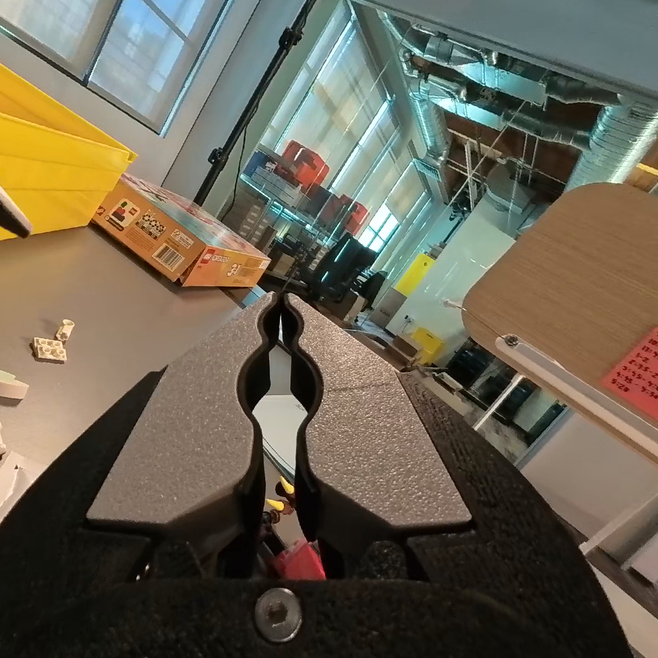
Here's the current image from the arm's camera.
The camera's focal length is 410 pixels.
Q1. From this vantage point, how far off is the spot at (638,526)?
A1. 349.7 cm

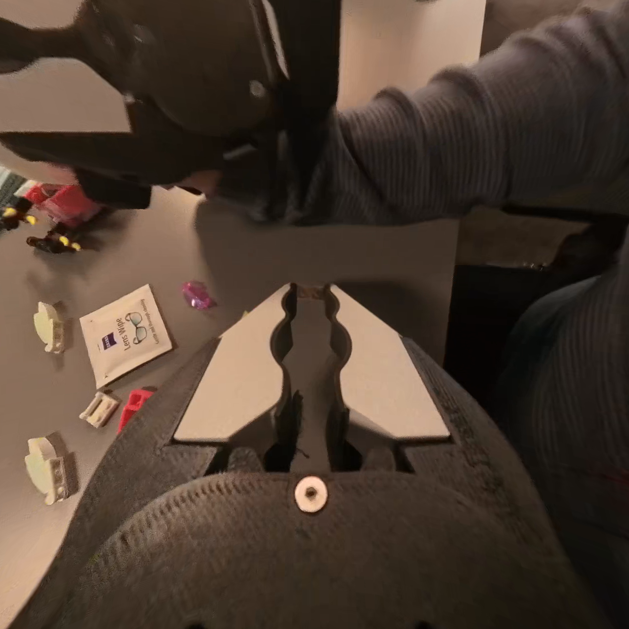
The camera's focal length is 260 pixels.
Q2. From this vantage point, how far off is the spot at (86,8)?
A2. 9.4 cm

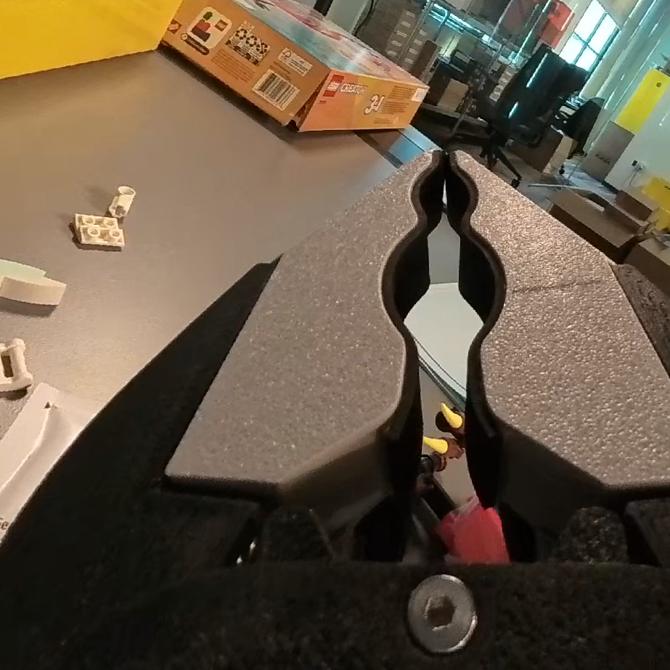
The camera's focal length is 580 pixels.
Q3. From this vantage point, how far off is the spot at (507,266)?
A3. 9.2 cm

